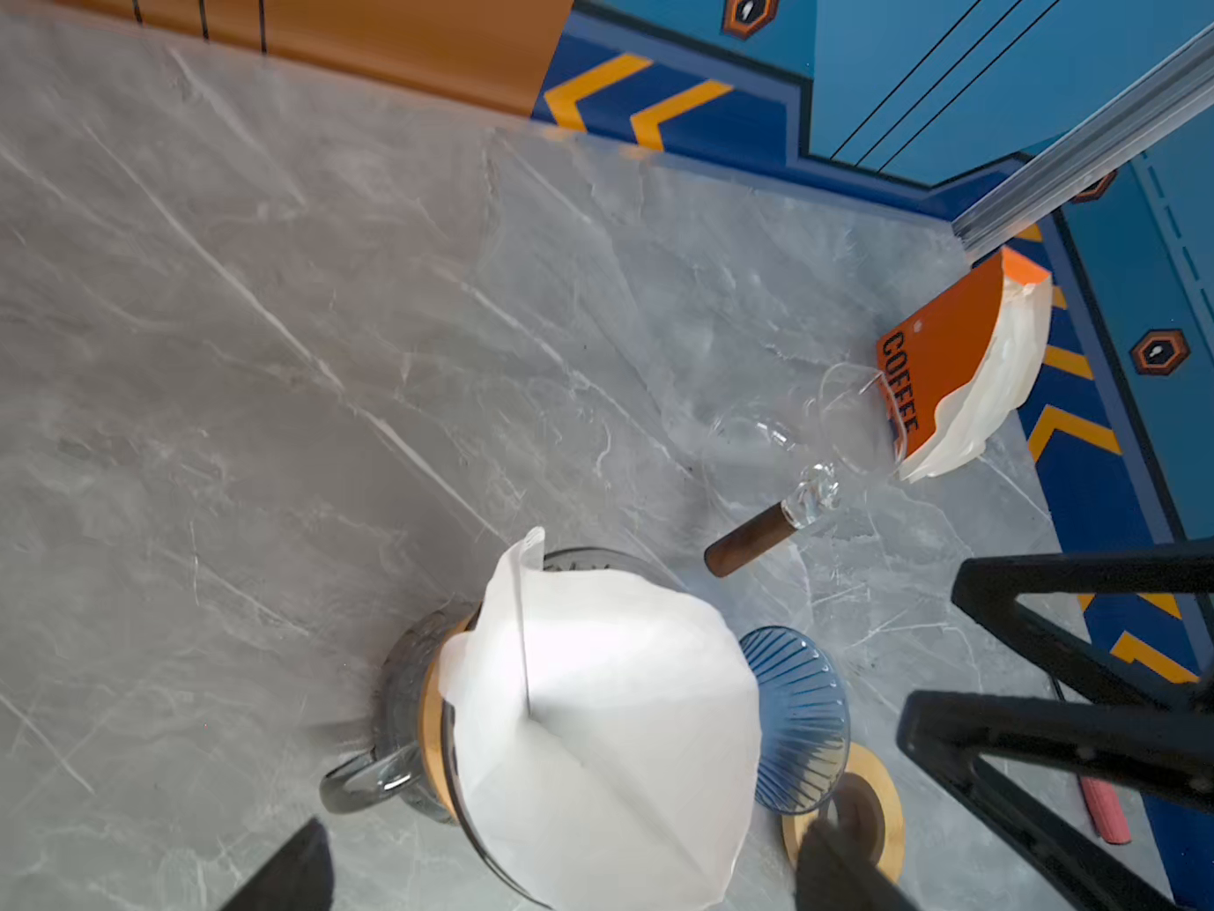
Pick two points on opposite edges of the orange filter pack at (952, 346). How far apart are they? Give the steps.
Real size ≈ 11.6 cm
Opposite edges: (923, 306), (1006, 418)
Size in pixels = √((1006 - 923)² + (418 - 306)²) = 139 px
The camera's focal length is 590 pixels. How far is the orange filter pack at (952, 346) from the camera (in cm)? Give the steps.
Distance = focal length · real size / size in pixels = 590 · 11.6 / 139 = 49.2 cm
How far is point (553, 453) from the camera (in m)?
0.41
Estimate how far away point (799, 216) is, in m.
0.59
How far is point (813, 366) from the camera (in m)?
0.54
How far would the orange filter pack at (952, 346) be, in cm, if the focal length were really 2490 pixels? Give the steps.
Distance = focal length · real size / size in pixels = 2490 · 11.6 / 139 = 207.8 cm
